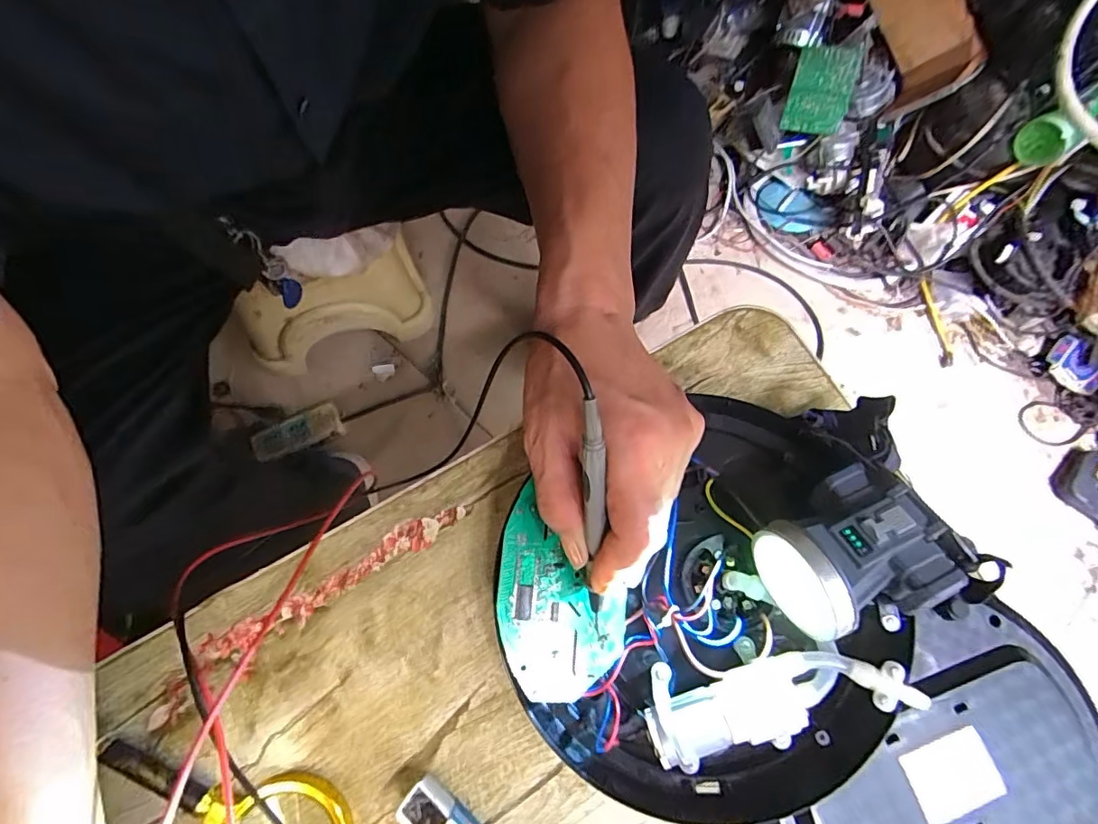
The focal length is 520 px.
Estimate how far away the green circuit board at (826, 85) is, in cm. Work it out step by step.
Edge pixels: (834, 45), (808, 134)
Physical size ~ 15.3 cm
Size in the image = sqrt((834 - 808)**2 + (134 - 45)**2) = 93 px
Distance = focal length * physical size / size in the image = 520 * 15.3 / 93 = 85.5 cm
